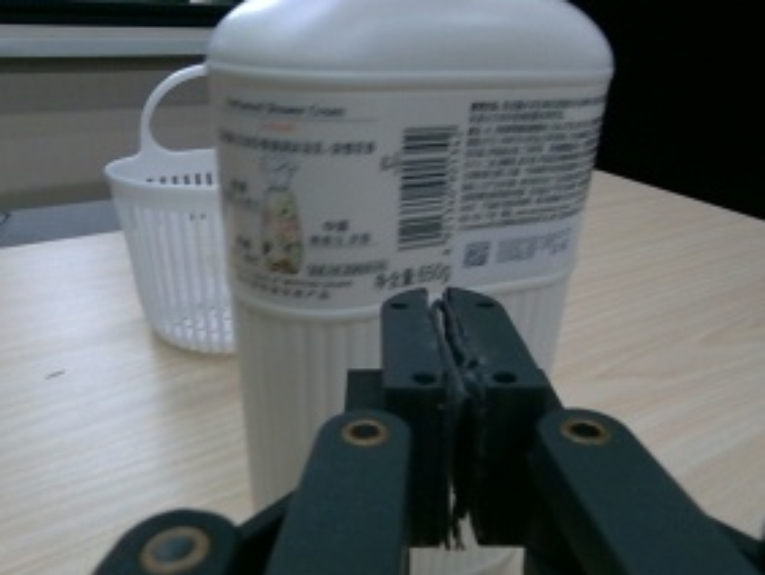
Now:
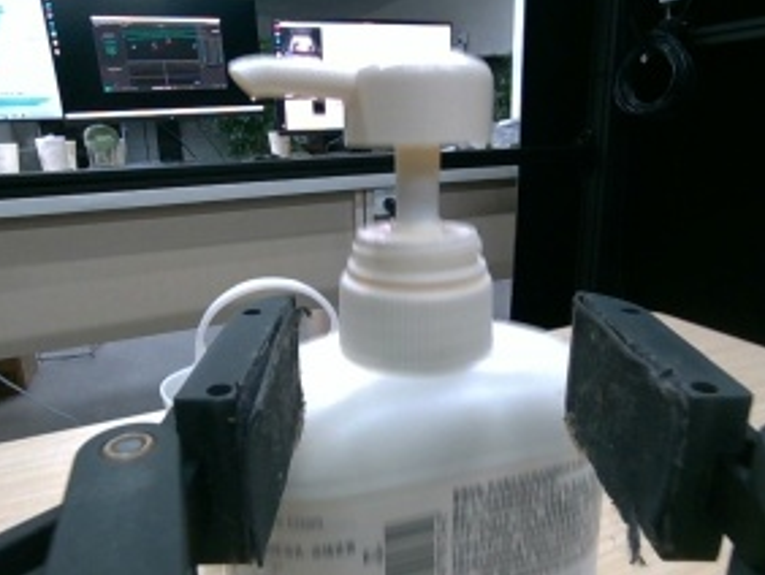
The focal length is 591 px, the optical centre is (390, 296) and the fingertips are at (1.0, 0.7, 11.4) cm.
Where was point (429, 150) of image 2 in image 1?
out of view
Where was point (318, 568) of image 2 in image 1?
[337, 169]
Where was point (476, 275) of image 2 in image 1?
out of view
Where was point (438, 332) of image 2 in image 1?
out of view
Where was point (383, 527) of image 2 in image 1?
[403, 132]
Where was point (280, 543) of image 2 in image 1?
[299, 138]
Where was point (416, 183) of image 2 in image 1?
out of view
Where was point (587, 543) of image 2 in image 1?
[580, 197]
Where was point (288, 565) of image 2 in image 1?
[306, 163]
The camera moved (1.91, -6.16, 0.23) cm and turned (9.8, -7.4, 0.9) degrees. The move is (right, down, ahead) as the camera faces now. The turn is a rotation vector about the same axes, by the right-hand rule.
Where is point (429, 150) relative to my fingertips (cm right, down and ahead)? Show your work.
Same point in image 1: out of view, so can't triangulate
Depth: about 12.0 cm
Right of the camera = (x - centre x) * depth / focal length = (429 - 390) * 12.0 / 591 = 0.8 cm
Down from the camera = (y - centre y) * depth / focal length = (150 - 296) * 12.0 / 591 = -3.0 cm
Offset = (right, down, depth) - fingertips = (0.8, -3.0, 12.0) - (1.0, 0.7, 11.4) = (-0.2, -3.7, 0.6) cm
Between the fingers? no
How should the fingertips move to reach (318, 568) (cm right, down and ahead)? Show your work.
Same point in image 1: (337, 169)
Lens distortion: small
Without the rotation = (337, 169) rotated by (-9.8, 7.4, -0.9) degrees = (413, 273)
Disparity in y = 273 - 568 = -295 px
Pixels from centre = 273 - 296 = -23 px
Depth = (focal length * move down - pixels from centre * move ahead) / disparity = (591 * (-6.16) - (-23) * 0.23) / (-295) = (-3640.56 - (-5.29)) / (-295) = -3635.27 / (-295) = 12.3 cm
Right of the camera = (x - centre x) * depth / focal length = (318 - 390) * 12.3 / 591 = -1.5 cm
Down from the camera = (y - centre y) * depth / focal length = (568 - 296) * 12.3 / 591 = 5.7 cm
Offset = (right, down, depth) - fingertips = (-1.5, 5.7, 12.3) - (1.0, 0.7, 11.4) = (-2.5, 5.0, 0.9) cm
Between the fingers? no
